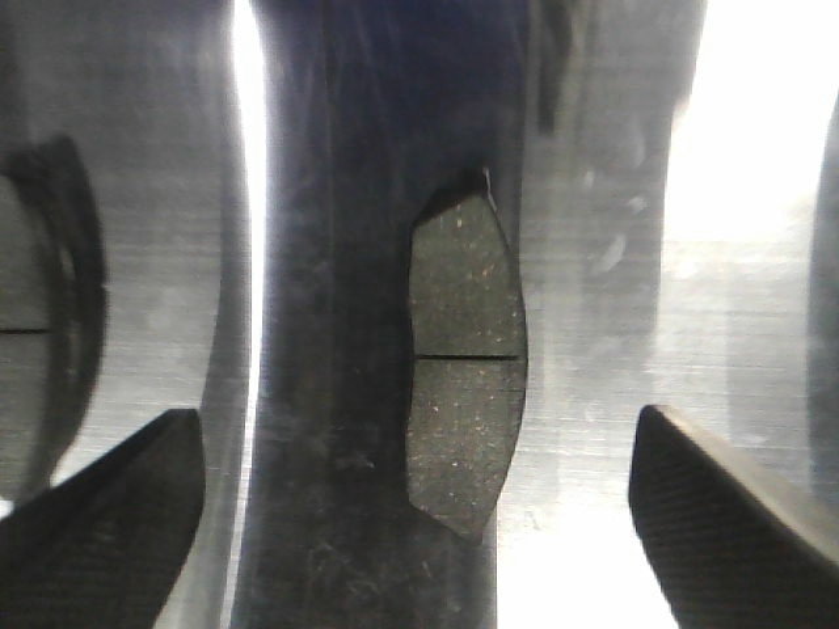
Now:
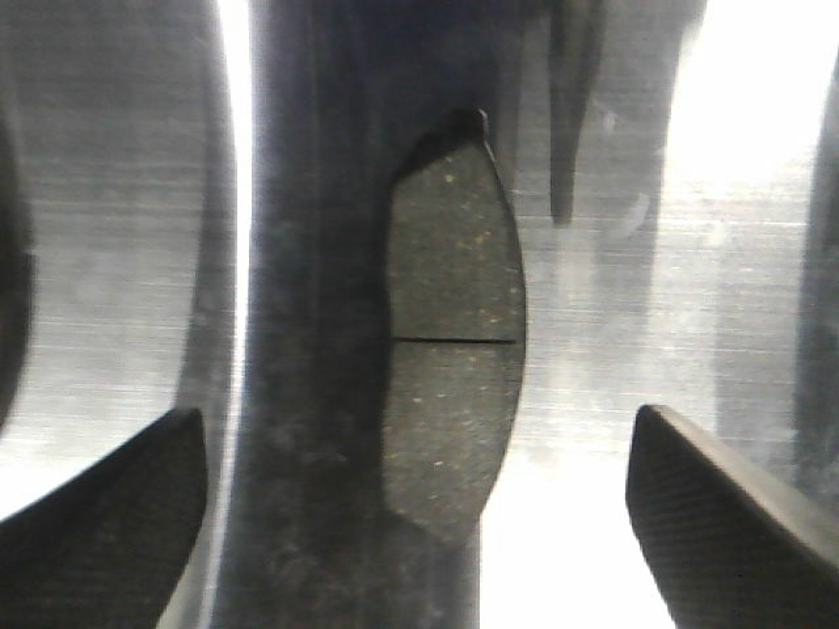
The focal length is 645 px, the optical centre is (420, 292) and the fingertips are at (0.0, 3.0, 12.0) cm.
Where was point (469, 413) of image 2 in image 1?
[480, 419]
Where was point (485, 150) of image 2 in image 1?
[488, 200]
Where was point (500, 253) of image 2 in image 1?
[502, 283]
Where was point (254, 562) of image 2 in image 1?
[292, 561]
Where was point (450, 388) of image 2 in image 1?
[463, 398]
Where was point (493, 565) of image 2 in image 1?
[507, 564]
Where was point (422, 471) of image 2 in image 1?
[441, 471]
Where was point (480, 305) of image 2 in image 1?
[487, 326]
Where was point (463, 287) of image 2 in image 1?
[473, 312]
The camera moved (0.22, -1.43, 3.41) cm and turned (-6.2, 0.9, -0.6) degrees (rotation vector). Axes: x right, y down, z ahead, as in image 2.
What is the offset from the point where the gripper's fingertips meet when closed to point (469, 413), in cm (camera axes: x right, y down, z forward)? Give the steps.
Match in image 1: (480, 419)
Lens distortion: small
With the camera's turn undone = (480, 419) rotated by (6.2, -0.9, 0.6) degrees = (468, 348)
Shift in y = 348 - 413 = -65 px
Pixels from centre = 348 - 292 = 56 px
Depth = (focal length * move down - pixels from centre * move ahead) / shift = (645 * (-1.43) - 56 * 3.41) / (-65) = (-922.35 - 190.96) / (-65) = -1113.31 / (-65) = 17.1 cm
Right of the camera = (x - centre x) * depth / focal length = (469 - 420) * 17.1 / 645 = 1.3 cm
Down from the camera = (y - centre y) * depth / focal length = (413 - 292) * 17.1 / 645 = 3.2 cm
Offset = (right, down, depth) - fingertips = (1.3, 3.2, 17.1) - (0.0, 3.0, 12.0) = (1.3, 0.2, 5.1) cm
Between the fingers? no
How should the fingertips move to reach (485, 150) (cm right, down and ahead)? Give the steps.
Match in image 1: (488, 200)
Lens distortion: small
With the camera's turn undone = (488, 200) rotated by (6.2, -0.9, 0.6) degrees = (480, 128)
Shift in y = 128 - 150 = -22 px
Pixels from centre = 128 - 292 = -164 px
Depth = (focal length * move down - pixels from centre * move ahead) / shift = (645 * (-1.43) - (-164) * 3.41) / (-22) = (-922.35 - (-559.24)) / (-22) = -363.11 / (-22) = 16.5 cm
Right of the camera = (x - centre x) * depth / focal length = (485 - 420) * 16.5 / 645 = 1.7 cm
Down from the camera = (y - centre y) * depth / focal length = (150 - 292) * 16.5 / 645 = -3.6 cm
Offset = (right, down, depth) - fingertips = (1.7, -3.6, 16.5) - (0.0, 3.0, 12.0) = (1.7, -6.6, 4.5) cm
Between the fingers? no
